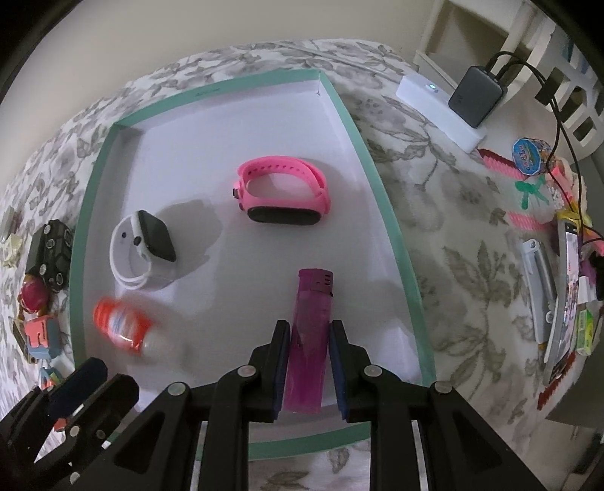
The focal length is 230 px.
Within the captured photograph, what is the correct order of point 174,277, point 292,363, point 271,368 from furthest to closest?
point 174,277, point 292,363, point 271,368

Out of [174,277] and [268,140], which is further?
[268,140]

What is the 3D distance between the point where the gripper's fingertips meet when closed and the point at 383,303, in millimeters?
50

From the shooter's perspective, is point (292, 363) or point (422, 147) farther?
point (422, 147)

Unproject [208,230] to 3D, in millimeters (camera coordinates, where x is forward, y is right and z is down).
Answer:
(146, -66, -24)

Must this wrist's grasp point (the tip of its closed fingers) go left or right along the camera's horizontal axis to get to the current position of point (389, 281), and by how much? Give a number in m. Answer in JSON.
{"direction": "right", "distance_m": 0.052}

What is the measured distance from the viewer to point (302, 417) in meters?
0.118

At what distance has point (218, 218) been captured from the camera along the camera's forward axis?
149mm

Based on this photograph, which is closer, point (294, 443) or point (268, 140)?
point (294, 443)

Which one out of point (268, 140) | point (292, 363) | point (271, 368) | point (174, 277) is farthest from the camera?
point (268, 140)

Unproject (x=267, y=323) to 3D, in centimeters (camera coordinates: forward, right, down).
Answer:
(13.2, -2.2, 3.4)

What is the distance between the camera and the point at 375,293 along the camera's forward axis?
14.0cm

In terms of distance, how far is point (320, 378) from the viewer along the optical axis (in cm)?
11.3

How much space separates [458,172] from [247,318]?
0.225m

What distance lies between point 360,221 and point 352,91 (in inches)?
6.71

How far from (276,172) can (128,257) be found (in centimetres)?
12.7

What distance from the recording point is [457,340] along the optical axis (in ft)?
0.444

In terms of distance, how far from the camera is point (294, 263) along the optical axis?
0.142m

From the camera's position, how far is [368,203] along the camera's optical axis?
5.94 inches

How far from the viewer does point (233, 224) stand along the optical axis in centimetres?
14.8

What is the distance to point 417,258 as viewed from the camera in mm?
150

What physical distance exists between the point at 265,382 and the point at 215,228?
0.109 meters

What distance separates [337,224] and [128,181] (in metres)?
0.192

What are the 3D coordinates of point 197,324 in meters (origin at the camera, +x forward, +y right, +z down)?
(0.130, -0.067, 0.036)

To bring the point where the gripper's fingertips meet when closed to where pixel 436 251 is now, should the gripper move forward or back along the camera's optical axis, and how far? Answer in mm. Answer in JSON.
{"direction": "forward", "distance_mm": 23}

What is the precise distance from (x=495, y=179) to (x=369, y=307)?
0.724 feet

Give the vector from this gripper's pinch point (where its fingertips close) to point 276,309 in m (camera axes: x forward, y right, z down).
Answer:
(0.006, -0.019, -0.011)
